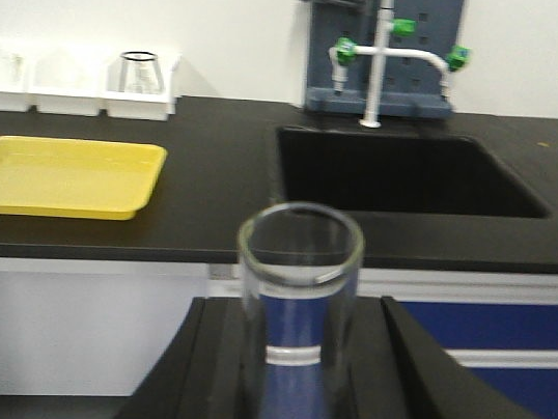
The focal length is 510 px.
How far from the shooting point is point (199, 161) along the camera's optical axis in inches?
41.16

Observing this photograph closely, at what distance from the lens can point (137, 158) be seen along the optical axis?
1015 millimetres

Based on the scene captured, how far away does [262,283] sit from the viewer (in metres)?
0.102

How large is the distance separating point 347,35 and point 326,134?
287 mm

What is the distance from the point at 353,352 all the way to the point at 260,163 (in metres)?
0.970

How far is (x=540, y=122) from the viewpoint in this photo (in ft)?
4.748

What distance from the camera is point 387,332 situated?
0.359 feet

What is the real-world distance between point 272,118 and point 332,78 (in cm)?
21.7

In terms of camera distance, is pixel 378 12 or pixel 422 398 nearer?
pixel 422 398

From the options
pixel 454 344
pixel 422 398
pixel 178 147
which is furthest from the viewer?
pixel 178 147

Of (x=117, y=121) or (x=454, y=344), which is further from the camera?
(x=117, y=121)

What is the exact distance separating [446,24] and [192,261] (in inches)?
38.45

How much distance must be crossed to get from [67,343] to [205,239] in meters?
0.724

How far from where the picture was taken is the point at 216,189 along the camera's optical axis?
94.7cm

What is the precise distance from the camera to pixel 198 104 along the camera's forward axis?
1.364m

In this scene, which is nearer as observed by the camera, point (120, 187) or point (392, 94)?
point (120, 187)

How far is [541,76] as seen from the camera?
1.442 metres

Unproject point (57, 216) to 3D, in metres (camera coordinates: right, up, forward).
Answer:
(-0.347, -0.010, 0.816)

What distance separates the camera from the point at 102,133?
3.727 ft

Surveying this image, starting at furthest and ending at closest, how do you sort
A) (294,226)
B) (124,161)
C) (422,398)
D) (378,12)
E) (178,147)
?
1. (378,12)
2. (178,147)
3. (124,161)
4. (294,226)
5. (422,398)

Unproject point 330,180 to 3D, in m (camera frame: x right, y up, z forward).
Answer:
(0.133, 0.074, 1.318)

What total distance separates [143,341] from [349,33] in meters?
0.955

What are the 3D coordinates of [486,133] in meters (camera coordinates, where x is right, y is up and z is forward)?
(0.546, 0.201, 1.336)
